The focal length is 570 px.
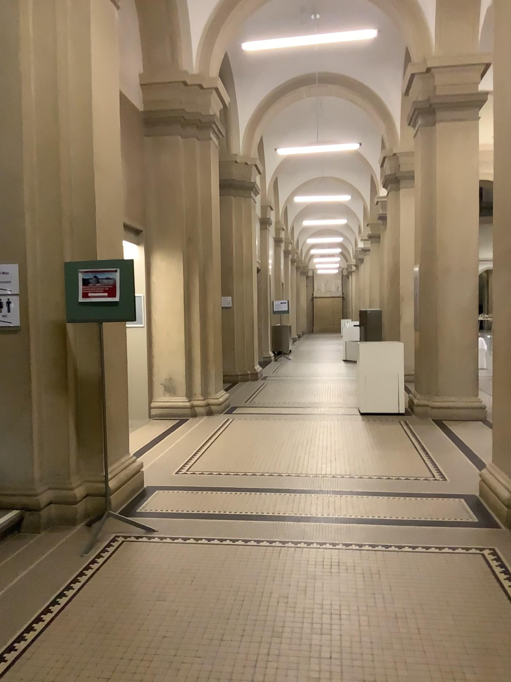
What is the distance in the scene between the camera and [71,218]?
4.04m

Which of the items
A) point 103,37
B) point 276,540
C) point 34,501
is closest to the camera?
point 276,540

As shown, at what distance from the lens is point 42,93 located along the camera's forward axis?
391cm

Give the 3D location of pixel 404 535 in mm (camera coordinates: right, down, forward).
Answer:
(940, 1247, 3598)

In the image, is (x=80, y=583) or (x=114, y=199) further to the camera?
(x=114, y=199)

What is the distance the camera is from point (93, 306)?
3.67 meters

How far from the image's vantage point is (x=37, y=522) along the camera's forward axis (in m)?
3.80

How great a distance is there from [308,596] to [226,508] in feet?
4.43

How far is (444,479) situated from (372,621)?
2.18 meters

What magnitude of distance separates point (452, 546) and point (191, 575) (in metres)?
1.58

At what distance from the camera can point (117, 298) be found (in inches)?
145

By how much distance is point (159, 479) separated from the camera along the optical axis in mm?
4766

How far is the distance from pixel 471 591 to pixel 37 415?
115 inches

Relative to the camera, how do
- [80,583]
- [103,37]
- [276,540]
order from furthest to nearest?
1. [103,37]
2. [276,540]
3. [80,583]

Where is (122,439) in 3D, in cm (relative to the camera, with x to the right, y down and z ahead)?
(-99, 74, 417)

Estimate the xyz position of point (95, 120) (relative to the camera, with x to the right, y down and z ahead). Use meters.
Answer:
(-1.18, -1.60, 4.14)

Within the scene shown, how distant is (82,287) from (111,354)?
2.33 ft

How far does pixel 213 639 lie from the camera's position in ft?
8.31

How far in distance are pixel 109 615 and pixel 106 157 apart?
3.12 meters

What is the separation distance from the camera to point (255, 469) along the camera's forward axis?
496cm

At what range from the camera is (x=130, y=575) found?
3129 millimetres

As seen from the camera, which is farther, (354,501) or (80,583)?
(354,501)

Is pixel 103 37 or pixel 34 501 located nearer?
pixel 34 501
